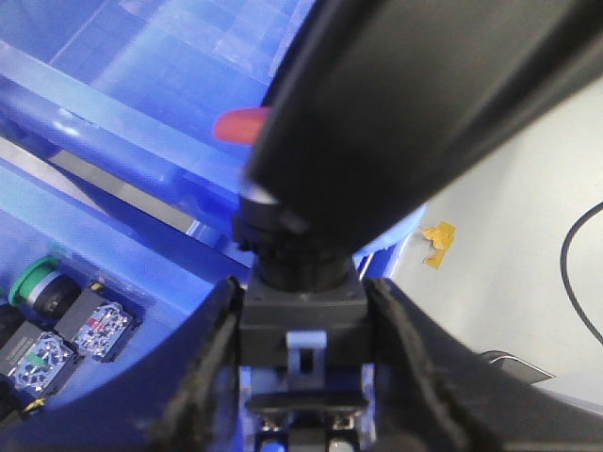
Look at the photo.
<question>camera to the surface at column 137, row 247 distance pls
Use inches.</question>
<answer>Roughly 7.6 in.</answer>
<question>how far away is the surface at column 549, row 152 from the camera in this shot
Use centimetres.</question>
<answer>142.6 cm.</answer>
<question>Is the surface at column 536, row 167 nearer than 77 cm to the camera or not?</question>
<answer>no</answer>
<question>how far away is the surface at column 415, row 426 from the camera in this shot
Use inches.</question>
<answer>The surface at column 415, row 426 sits about 3.0 in away.</answer>
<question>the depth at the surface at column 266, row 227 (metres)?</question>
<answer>The depth is 0.097 m.</answer>
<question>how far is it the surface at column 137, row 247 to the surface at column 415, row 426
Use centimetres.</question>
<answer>Straight line: 14.6 cm.</answer>
